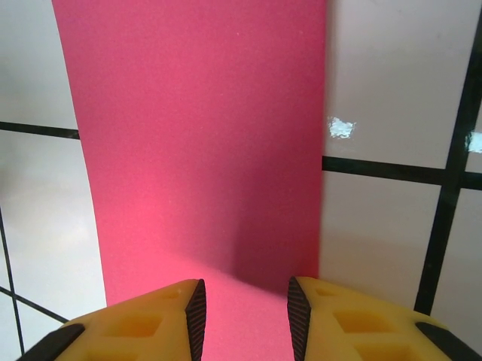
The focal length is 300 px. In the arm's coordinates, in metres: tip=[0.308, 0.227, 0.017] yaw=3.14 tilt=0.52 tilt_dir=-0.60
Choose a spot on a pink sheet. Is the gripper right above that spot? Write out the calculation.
Pink sheet: pixel (198, 94)
Where the gripper would land: (256, 282)
Gap right in the picture ≈ -0.017 m
Gap up in the picture ≈ 0.062 m
Picture right, in the arm's axes = (cos(yaw), sin(yaw)) = (cos(3.14), sin(3.14)) = (-1.000, 0.002)
Picture up, in the arm's axes = (-sin(yaw), cos(yaw)) = (-0.002, -1.000)
Move = gap right × picture right + gap up × picture up = -0.017 × (-1.000, 0.002) + 0.062 × (-0.002, -1.000) = (0.017, -0.062) m
Target = tip + move = (0.308, 0.227) + (0.017, -0.062) = (0.325, 0.165) m
Distance to move = √(0.017² + (-0.062)²) = 0.064 m
Lined up (within 0.02 m)? 0.064 ≥ 0.02, so no
